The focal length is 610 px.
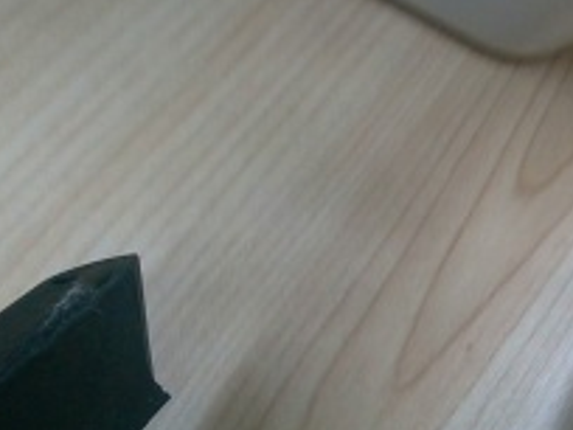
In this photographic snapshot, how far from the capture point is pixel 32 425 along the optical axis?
0.228 feet

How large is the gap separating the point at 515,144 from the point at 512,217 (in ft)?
0.061

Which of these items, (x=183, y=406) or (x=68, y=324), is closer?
(x=68, y=324)

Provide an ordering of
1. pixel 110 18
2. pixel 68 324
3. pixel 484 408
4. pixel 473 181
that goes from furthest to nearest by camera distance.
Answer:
pixel 110 18
pixel 473 181
pixel 484 408
pixel 68 324

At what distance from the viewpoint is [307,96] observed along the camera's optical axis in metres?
0.143

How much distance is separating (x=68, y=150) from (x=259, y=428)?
2.95 inches

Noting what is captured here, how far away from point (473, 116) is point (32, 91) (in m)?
0.101

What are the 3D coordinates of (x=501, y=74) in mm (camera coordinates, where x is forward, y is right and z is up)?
(140, 51, 33)

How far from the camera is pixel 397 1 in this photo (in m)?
0.151

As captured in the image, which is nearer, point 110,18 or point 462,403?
point 462,403

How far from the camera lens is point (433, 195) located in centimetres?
12.7

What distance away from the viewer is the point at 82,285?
0.084m

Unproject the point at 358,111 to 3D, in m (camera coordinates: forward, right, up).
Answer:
(0.140, 0.017, 0.023)

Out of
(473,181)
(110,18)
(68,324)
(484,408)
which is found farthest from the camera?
(110,18)

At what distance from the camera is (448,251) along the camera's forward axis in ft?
0.396

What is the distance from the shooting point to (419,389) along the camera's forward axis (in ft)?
0.355

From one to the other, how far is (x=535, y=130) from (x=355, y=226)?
1.85 inches

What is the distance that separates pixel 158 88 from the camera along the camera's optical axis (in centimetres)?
14.9

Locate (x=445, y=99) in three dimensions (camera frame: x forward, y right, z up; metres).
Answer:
(0.139, 0.037, 0.026)

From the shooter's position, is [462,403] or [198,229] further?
[198,229]

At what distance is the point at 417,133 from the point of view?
0.135 meters

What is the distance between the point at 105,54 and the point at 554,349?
0.121 m
